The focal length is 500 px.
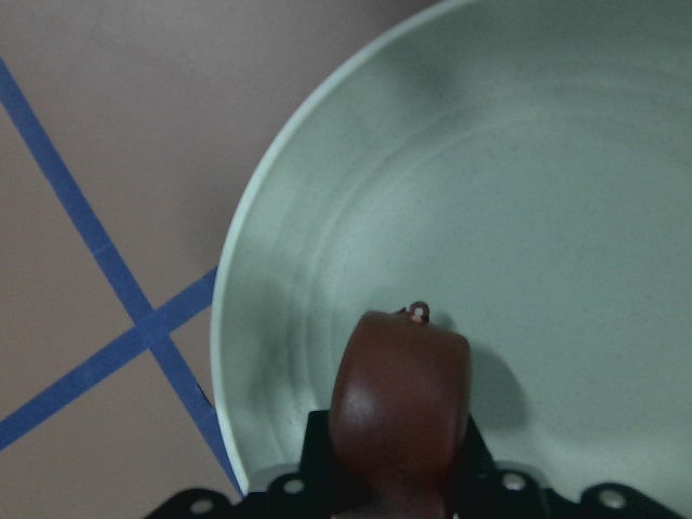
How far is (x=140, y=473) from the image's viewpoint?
0.187 m

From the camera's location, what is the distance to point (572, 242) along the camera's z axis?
0.146 meters

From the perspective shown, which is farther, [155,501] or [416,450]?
[155,501]

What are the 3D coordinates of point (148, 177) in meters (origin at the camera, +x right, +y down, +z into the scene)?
(-0.071, -0.028, 0.176)

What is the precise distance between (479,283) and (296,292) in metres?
0.057

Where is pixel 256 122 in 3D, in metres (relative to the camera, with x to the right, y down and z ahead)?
(-0.031, -0.045, 0.166)

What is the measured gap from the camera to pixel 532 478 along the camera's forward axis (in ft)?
0.371

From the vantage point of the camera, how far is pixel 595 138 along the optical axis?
0.142 metres

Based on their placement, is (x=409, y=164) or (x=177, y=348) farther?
(x=177, y=348)

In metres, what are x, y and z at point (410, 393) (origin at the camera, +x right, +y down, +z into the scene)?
(0.015, 0.033, 0.124)

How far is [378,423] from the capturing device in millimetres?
123

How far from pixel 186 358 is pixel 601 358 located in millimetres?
136

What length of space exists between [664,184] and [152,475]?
0.196m

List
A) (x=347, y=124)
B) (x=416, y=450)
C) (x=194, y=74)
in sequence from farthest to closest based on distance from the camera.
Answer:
(x=194, y=74) > (x=347, y=124) > (x=416, y=450)

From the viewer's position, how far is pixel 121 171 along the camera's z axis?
17.8 centimetres

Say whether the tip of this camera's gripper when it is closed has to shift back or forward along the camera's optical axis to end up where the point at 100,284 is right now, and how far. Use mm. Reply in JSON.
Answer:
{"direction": "forward", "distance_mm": 23}

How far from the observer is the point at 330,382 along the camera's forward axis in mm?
163

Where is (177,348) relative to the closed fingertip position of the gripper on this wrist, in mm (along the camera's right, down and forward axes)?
(-74, -26, 19)

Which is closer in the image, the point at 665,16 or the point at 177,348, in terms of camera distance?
the point at 665,16

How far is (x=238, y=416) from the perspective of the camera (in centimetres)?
15.1

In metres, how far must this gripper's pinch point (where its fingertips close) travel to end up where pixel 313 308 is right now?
0.049

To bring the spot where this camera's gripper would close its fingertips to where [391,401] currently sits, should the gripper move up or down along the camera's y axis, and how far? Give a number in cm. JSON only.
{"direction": "up", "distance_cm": 2.3}

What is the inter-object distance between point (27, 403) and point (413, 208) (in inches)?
6.62

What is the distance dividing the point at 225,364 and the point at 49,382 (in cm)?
9.1

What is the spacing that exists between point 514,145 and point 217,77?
0.099m

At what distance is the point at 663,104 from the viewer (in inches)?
5.31

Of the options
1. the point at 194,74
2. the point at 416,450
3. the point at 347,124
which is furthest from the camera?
the point at 194,74
